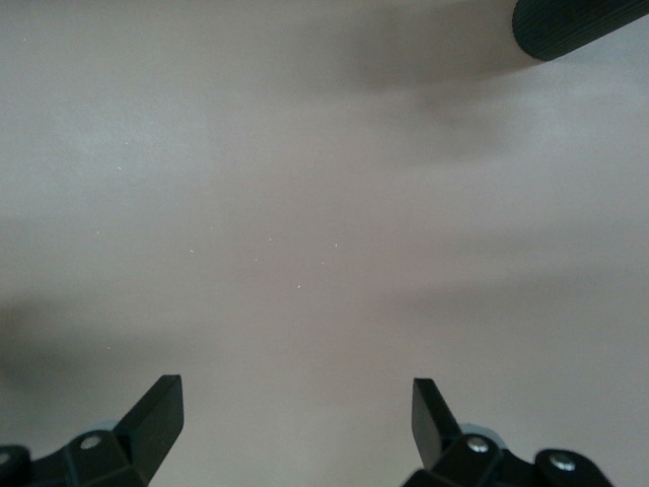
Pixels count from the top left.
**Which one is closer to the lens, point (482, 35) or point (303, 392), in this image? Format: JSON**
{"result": "point (482, 35)"}

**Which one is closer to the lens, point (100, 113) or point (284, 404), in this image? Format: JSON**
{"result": "point (100, 113)"}

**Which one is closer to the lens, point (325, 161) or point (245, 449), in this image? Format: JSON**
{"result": "point (325, 161)"}

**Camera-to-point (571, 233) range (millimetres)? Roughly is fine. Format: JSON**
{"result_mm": 546}

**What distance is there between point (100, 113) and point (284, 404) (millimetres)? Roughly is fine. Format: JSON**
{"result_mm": 481}

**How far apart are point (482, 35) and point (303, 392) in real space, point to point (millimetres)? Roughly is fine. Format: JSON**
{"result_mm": 550}

